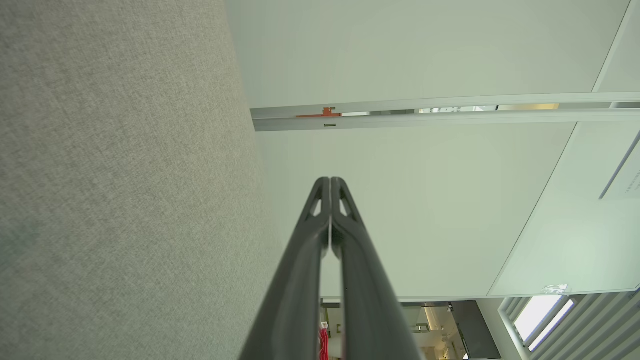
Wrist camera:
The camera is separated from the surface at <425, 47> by 619mm.
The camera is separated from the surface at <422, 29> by 597mm.
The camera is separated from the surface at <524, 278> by 1180mm.
